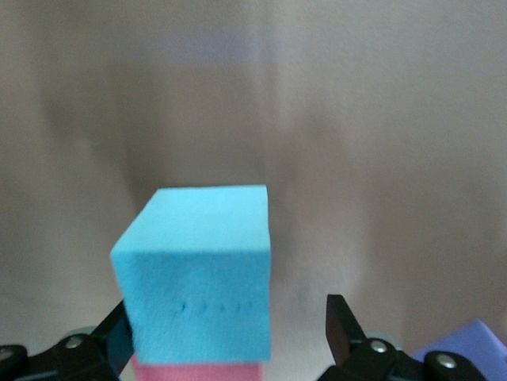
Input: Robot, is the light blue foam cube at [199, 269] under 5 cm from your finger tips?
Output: no
